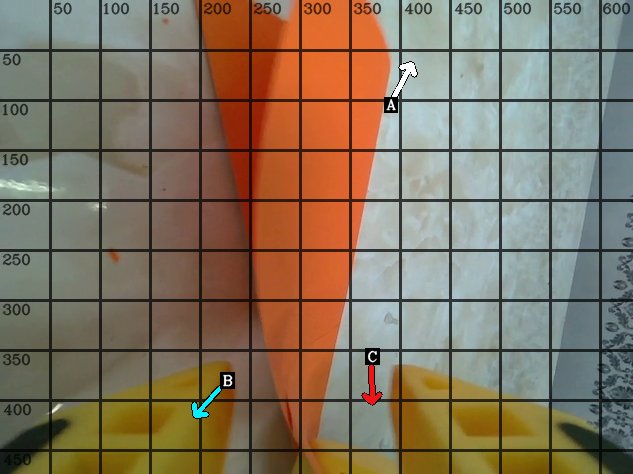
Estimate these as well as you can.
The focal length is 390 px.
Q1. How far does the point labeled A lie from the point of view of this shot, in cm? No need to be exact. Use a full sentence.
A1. The point labeled A is at a depth of 17 centimetres.

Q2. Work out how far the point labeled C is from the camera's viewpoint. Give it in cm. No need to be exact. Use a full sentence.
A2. From where the picture was taken, the point labeled C is about 20 centimetres away.

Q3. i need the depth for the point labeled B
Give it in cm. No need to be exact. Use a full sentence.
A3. Seen from the camera, the point labeled B lies at a depth of 7 centimetres.

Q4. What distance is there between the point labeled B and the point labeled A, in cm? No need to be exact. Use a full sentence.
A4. From the point labeled B to the point labeled A it is 17 centimetres.

